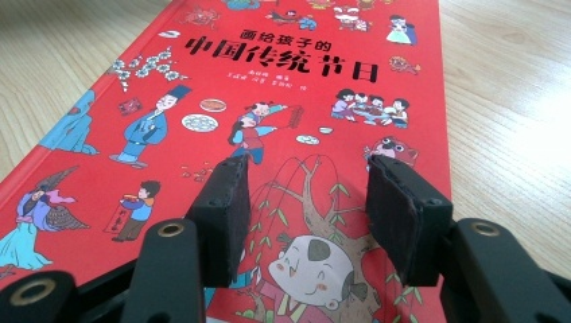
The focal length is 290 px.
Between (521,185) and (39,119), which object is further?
(39,119)

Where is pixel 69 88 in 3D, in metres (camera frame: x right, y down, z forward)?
(-0.123, -0.042, 0.166)

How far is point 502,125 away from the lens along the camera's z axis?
14.8cm

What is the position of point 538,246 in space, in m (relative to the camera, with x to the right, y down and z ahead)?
(0.098, 0.033, 0.112)

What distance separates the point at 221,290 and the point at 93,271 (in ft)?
0.136

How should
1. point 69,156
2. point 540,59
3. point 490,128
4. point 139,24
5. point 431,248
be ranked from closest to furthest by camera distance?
point 431,248 → point 69,156 → point 490,128 → point 540,59 → point 139,24

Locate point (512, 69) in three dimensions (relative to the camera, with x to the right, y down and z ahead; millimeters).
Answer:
(135, -55, 173)

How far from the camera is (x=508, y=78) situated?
168mm

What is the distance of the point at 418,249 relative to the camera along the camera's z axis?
0.068 meters

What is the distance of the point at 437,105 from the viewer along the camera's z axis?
141mm

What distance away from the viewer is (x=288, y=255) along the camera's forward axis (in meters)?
0.101

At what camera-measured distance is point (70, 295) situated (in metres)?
0.048

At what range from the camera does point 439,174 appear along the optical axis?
113 mm

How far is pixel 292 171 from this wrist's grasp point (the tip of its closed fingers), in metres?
0.010

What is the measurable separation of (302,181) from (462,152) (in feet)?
0.267

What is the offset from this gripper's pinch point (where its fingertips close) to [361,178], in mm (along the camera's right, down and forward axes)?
(22, 0, 6)

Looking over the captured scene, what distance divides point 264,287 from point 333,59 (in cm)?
12.2

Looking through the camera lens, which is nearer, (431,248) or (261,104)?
(431,248)

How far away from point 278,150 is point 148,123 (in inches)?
2.45

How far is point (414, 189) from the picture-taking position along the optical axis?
0.234ft

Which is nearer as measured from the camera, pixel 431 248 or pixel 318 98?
pixel 431 248

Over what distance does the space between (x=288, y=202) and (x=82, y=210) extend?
79 millimetres

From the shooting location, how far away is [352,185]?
0.116 metres

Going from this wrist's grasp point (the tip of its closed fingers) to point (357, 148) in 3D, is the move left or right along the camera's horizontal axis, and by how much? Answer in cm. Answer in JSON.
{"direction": "right", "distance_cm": 2.3}

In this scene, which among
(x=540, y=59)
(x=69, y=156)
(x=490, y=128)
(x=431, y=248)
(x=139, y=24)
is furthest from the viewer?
(x=139, y=24)

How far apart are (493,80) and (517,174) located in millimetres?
65

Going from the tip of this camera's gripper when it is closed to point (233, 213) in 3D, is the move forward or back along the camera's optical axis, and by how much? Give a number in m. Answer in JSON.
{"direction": "back", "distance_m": 0.042}
